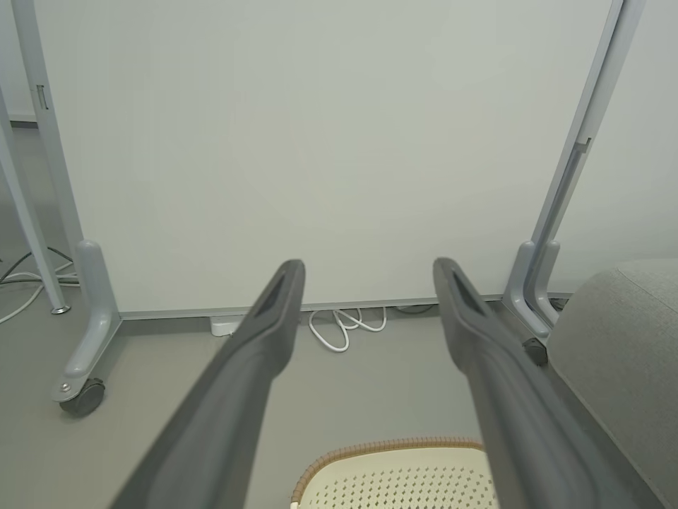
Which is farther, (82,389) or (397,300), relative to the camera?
(397,300)

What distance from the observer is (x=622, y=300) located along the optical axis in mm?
489

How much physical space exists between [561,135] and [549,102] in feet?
0.270

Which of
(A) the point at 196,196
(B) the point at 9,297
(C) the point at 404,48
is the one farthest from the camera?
(B) the point at 9,297

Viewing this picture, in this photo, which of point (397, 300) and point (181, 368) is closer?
point (181, 368)

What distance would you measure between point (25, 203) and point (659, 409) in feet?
3.861

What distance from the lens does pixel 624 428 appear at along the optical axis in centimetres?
45.9

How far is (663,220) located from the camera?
82.6cm

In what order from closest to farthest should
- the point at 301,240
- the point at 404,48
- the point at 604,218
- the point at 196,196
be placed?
1. the point at 404,48
2. the point at 196,196
3. the point at 301,240
4. the point at 604,218

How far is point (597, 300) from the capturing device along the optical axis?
53.3 cm

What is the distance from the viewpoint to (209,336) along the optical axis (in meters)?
0.821

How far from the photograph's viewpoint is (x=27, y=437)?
598 mm

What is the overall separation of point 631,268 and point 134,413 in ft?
2.944

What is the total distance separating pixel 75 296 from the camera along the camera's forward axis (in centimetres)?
92.4

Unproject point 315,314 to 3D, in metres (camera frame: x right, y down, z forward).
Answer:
(-0.058, 0.155, 0.903)

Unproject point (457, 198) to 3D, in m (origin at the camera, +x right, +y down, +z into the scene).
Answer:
(0.260, -0.123, 0.728)

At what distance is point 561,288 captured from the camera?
0.918 m

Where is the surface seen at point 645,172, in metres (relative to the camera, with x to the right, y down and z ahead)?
(0.753, -0.203, 0.745)

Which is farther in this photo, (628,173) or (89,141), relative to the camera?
(628,173)

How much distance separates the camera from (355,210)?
71.2 cm

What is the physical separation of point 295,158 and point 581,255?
79.2 cm

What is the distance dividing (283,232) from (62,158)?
1.253 ft

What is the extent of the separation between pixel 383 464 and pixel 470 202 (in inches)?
21.21
